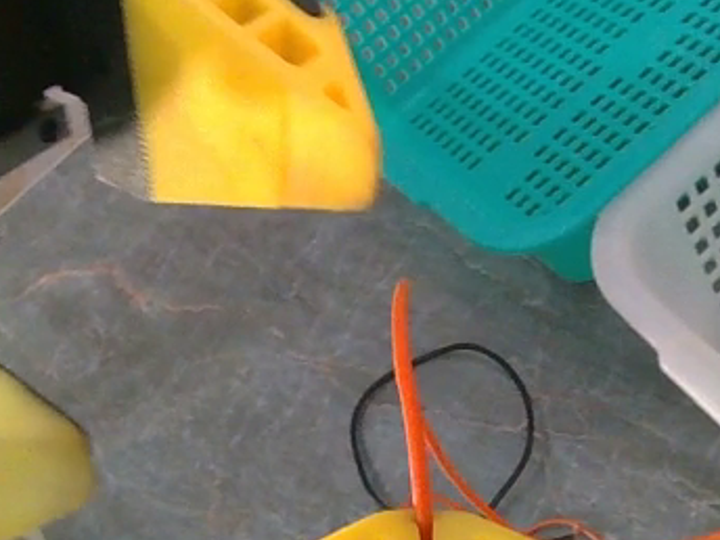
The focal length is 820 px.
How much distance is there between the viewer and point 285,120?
0.492 ft

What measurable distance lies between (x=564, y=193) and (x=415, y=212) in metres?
0.093

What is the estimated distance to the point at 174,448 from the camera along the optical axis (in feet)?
1.586

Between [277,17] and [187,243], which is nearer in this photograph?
[277,17]

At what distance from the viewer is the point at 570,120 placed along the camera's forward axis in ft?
1.527

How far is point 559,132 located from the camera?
46.6cm

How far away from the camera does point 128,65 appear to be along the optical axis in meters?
0.166

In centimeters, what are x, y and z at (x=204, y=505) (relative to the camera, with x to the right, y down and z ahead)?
(-8.3, 12.7, 45.5)

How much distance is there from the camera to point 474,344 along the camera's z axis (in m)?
0.430

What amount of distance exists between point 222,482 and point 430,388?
12.6 cm

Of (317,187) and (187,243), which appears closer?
(317,187)

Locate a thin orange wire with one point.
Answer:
(411, 377)

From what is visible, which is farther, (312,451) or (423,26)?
(423,26)

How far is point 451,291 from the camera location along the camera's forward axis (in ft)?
1.482

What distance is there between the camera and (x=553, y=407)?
0.394m

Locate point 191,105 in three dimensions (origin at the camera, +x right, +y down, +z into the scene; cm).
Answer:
(-3.3, -3.2, 16.2)

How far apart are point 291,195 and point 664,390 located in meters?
0.274

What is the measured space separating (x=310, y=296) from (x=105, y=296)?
0.533 feet
